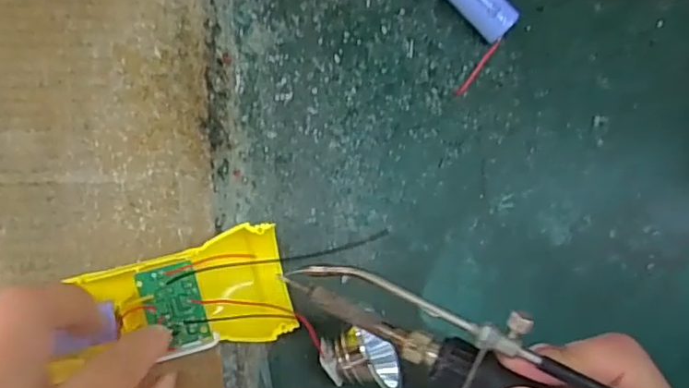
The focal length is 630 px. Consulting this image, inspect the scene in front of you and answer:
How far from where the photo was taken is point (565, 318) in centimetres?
32.1

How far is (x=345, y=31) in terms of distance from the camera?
317mm

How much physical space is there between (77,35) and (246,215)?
0.363ft

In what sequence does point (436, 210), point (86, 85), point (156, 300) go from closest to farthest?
1. point (156, 300)
2. point (86, 85)
3. point (436, 210)

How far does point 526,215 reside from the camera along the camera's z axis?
12.77 inches

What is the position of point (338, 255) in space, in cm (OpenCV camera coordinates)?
(-0.3, 3.1, 30.9)

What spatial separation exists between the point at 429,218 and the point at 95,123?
0.537 ft

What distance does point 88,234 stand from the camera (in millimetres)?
278

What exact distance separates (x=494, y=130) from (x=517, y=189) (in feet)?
0.10

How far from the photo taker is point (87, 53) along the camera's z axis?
0.29m

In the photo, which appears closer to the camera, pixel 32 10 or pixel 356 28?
pixel 32 10

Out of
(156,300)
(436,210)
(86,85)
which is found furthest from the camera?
(436,210)

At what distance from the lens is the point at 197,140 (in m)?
0.29

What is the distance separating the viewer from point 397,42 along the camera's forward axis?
1.050 feet

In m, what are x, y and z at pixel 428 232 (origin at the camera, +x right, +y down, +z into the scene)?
(0.041, 0.020, 0.315)

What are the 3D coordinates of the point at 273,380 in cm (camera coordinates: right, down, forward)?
(-3.4, 8.9, 29.1)

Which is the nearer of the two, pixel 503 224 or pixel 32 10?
pixel 32 10

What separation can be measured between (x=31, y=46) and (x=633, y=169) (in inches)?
11.62

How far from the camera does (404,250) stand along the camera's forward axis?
312 mm

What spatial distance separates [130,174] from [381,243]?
12.3 cm

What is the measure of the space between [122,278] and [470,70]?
194mm

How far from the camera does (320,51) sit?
314mm

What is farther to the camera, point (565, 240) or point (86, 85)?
point (565, 240)
